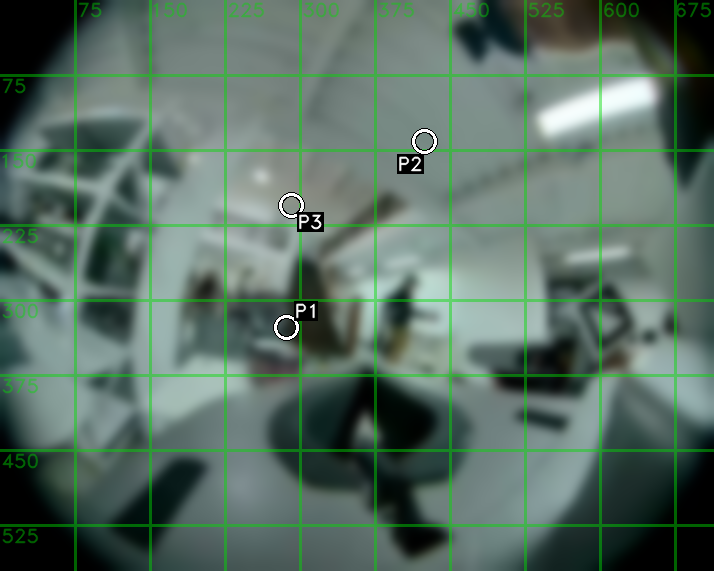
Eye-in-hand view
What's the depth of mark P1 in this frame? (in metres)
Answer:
0.99 m
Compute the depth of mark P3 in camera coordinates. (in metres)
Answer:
5.97 m
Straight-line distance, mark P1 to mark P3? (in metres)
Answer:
6.40 m
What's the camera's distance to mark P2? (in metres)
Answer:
1.28 m
